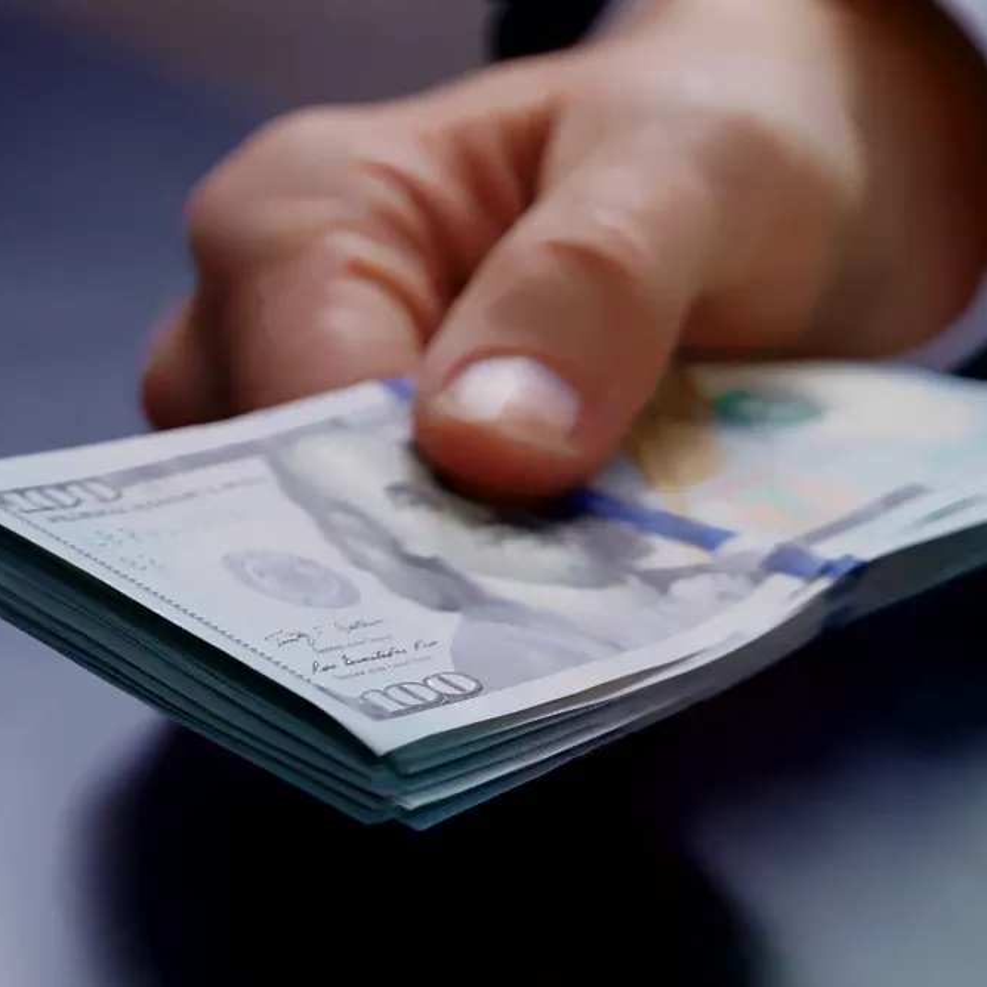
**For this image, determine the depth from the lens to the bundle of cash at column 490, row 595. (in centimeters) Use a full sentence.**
From the viewpoint of this photo, the bundle of cash at column 490, row 595 is 20.7 cm away.

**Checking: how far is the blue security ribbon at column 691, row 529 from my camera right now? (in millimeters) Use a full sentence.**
Looking through the camera, the blue security ribbon at column 691, row 529 is about 230 mm away.

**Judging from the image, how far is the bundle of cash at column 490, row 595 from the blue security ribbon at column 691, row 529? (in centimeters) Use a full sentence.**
The Euclidean distance from the bundle of cash at column 490, row 595 to the blue security ribbon at column 691, row 529 measures 3.3 cm.

